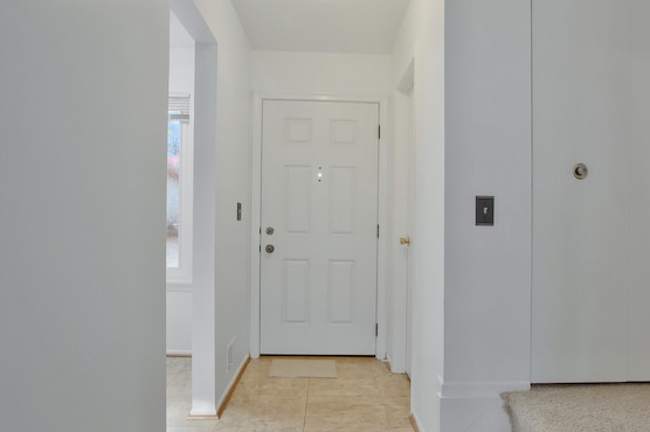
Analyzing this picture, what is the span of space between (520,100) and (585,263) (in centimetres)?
71

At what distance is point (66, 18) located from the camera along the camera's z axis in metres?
0.84

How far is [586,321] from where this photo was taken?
5.17 ft

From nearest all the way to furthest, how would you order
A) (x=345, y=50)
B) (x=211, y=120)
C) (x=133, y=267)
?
(x=133, y=267)
(x=211, y=120)
(x=345, y=50)

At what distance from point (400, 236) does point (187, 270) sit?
168 centimetres

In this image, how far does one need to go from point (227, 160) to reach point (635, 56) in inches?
79.9

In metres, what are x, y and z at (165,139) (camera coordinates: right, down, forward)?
(-0.58, -0.28, 1.42)

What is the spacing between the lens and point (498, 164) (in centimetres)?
156

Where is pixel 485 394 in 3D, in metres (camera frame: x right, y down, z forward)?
(0.64, 0.71, 1.52)

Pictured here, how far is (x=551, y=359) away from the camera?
5.13 ft

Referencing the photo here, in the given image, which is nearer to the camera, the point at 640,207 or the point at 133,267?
the point at 133,267

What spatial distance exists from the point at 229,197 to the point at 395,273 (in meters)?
1.27

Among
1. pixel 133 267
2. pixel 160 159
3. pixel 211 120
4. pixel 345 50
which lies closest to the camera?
pixel 133 267

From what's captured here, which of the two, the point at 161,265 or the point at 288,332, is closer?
the point at 161,265

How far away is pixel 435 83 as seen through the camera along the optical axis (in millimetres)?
1728

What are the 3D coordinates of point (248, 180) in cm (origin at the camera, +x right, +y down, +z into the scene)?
(-59, -27, 296)

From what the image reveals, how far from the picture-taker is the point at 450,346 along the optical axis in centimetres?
152

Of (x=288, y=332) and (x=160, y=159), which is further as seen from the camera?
(x=288, y=332)

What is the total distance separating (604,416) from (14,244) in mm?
1797

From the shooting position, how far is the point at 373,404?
2245 millimetres

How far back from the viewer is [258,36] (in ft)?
9.31

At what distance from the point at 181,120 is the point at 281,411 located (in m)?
2.25

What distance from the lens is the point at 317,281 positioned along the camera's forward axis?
10.0 ft
